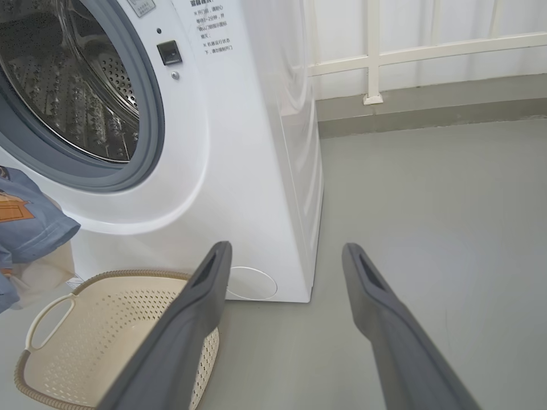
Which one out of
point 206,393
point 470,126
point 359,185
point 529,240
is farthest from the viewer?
point 470,126

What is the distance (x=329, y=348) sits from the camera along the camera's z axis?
0.476 meters

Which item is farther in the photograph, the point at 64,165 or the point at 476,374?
the point at 64,165

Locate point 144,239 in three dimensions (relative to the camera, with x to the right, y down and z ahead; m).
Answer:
(-0.227, 0.060, 0.493)

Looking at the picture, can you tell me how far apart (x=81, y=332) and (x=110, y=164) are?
0.334 meters

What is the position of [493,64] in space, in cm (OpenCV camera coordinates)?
(79.2, -50.6, 95.5)

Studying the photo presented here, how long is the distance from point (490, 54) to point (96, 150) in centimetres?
125.7

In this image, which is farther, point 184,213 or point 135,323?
point 135,323

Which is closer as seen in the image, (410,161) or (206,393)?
(206,393)

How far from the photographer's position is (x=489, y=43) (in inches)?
34.54

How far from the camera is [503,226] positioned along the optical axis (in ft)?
1.897

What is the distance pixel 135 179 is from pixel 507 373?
2.036ft

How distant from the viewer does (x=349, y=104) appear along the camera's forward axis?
106.8 centimetres

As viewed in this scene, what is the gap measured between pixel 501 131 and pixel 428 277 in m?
0.629

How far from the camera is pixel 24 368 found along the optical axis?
42.5 cm

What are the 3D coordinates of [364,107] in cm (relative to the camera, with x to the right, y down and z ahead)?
(33.8, -36.2, 101.9)

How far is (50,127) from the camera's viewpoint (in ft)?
1.650

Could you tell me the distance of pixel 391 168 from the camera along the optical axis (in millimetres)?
828

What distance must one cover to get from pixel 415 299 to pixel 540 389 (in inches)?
7.88

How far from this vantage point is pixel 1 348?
0.635m

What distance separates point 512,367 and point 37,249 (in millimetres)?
638

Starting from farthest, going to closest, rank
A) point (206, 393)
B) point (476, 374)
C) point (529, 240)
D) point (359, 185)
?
point (359, 185)
point (529, 240)
point (206, 393)
point (476, 374)

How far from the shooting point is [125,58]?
311mm
